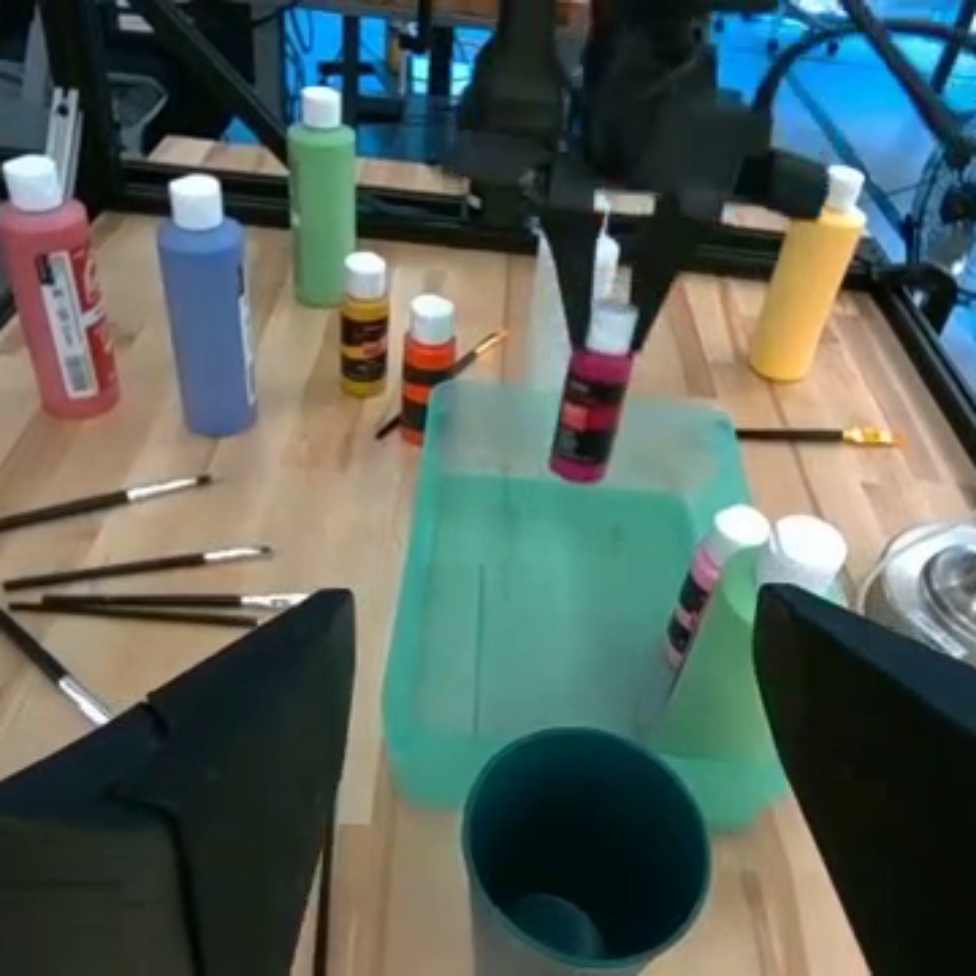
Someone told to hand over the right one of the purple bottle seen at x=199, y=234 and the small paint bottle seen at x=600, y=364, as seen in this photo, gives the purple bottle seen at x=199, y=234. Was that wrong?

yes

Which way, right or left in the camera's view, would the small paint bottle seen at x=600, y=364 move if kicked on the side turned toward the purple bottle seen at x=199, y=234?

right

